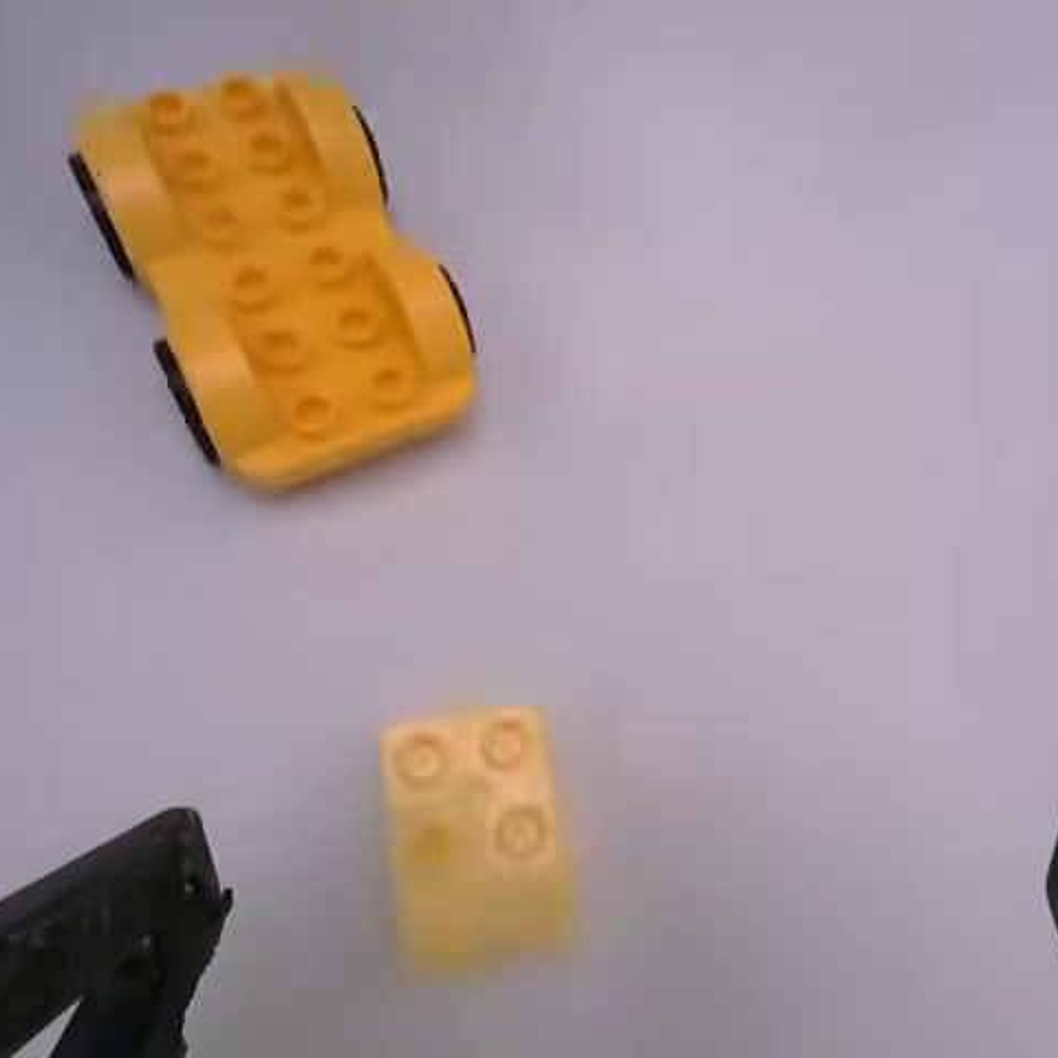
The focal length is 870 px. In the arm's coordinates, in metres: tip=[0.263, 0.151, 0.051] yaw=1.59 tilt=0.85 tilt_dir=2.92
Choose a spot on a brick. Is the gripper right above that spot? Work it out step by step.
Brick: at (474, 836)
Spot straight below the gripper: (541, 860)
Offset right in the image ≈ -0.012 m
Offset up in the image ≈ 0.004 m
Image right, in the arm's axes = (cos(yaw), sin(yaw)) = (cos(1.59), sin(1.59)) = (-0.019, 1.000)
Image up, in the arm's axes = (-sin(yaw), cos(yaw)) = (-1.000, -0.019)
Move = offset right * image right + offset up * image up = -0.012 * (-0.019, 1.000) + 0.004 * (-1.000, -0.019) = (-0.004, -0.012) m
Target = tip + move = (0.263, 0.151) + (-0.004, -0.012) = (0.259, 0.139) m
Length of the move = sqrt((-0.004)^2 + (-0.012)^2) = 0.013 m
Lined up (within 0.02 m)? 0.013 < 0.02, so yes
